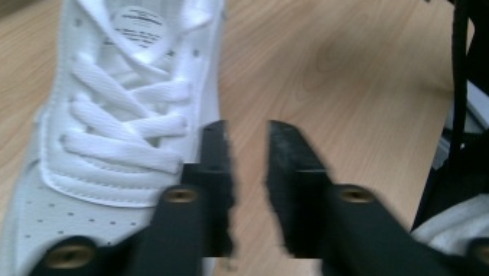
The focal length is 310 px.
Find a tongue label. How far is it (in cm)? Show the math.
Pixel: (140, 25)
Edge pixels: (119, 10), (160, 38)
Apparent span = √((160 − 119)² + (38 − 10)²) = 50 px
Physical span ≈ 2.3 cm
Distance = focal length × physical span / apparent span = 310 × 2.3 / 50 = 14.3 cm
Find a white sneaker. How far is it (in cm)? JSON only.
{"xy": [131, 103], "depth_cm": 12.7}
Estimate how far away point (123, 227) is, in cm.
11.5
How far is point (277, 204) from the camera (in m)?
0.10
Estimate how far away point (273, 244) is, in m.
0.20
